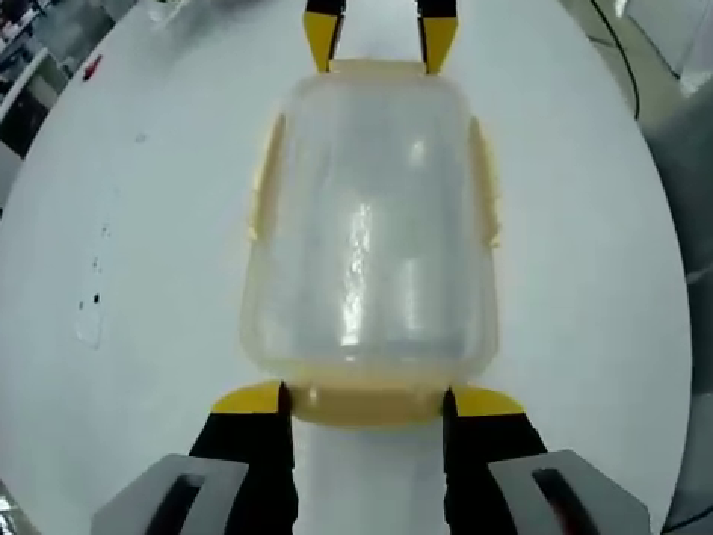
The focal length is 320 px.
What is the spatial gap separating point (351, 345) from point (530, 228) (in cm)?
15.9

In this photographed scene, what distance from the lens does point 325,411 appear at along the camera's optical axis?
4.52 inches

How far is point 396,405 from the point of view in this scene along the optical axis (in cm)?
11.4

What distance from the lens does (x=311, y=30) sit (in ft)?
0.498

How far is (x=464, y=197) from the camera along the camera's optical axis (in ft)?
0.677

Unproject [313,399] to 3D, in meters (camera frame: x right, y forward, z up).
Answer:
(-0.016, 0.114, -0.050)

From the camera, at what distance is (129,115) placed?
0.353 metres

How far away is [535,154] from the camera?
237mm

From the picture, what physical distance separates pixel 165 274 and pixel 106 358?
0.120 m

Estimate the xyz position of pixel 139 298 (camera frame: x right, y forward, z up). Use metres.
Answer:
(-0.207, 0.256, -0.035)

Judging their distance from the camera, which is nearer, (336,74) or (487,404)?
(487,404)

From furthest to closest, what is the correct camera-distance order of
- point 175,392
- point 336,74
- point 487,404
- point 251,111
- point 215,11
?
point 215,11 > point 251,111 > point 175,392 > point 336,74 > point 487,404

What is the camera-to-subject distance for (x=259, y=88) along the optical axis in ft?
1.019

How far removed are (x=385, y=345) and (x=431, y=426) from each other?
0.069 m

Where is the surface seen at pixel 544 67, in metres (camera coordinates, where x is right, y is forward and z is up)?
(0.215, 0.265, 0.222)

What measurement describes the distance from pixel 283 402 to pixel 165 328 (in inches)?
8.00

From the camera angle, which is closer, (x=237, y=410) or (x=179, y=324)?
(x=237, y=410)

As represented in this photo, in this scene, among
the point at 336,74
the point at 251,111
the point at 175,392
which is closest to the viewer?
the point at 336,74

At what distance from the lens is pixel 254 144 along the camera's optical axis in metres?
0.284

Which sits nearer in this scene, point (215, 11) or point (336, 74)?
point (336, 74)

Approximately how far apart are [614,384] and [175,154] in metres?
0.469

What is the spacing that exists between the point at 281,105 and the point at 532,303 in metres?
0.291

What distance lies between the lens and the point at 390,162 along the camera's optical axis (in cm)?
21.8
